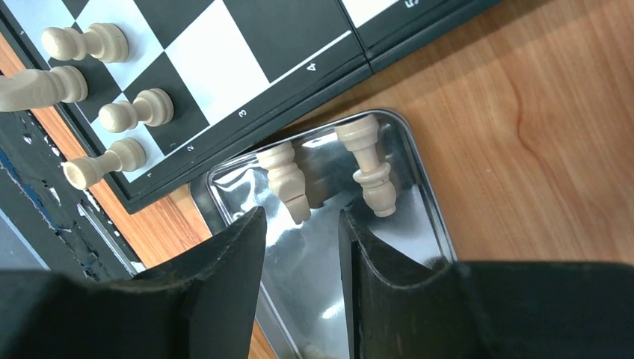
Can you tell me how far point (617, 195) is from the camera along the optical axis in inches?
4.39

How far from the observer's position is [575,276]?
0.110ft

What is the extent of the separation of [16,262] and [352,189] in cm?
35.9

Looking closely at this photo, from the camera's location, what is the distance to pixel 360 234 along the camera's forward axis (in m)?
0.108

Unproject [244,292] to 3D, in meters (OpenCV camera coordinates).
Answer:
(-0.022, 0.037, 0.103)

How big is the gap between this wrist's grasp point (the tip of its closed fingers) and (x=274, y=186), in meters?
0.020

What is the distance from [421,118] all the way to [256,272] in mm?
88

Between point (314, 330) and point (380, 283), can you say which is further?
point (314, 330)

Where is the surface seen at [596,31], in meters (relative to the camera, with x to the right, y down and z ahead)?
(0.086, -0.044, 0.097)

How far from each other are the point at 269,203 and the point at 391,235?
0.064m

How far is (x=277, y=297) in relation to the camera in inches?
7.70

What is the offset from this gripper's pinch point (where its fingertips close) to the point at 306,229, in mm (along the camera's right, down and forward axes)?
(2, 9, 17)

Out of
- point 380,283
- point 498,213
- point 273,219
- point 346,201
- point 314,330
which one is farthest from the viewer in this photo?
point 314,330

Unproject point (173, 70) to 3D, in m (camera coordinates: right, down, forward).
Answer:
(-0.059, -0.045, 0.134)

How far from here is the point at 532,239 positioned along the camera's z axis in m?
0.128

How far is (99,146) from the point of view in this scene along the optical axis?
0.173 metres

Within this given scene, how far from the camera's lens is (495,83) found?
11.2 centimetres

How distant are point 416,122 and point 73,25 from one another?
0.159 m

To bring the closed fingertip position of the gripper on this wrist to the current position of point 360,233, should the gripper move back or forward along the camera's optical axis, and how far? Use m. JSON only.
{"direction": "back", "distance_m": 0.040}

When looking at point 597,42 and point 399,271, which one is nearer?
point 399,271

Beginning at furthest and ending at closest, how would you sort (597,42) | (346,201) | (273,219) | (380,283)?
(273,219) → (346,201) → (597,42) → (380,283)

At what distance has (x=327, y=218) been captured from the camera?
15.8 cm

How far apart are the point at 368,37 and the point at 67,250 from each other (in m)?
0.295

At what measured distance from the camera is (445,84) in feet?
0.387

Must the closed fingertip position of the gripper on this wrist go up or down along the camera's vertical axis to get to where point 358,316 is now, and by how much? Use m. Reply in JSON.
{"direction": "down", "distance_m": 0.017}

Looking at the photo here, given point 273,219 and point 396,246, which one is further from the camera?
point 273,219

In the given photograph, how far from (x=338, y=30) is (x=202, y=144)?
78mm
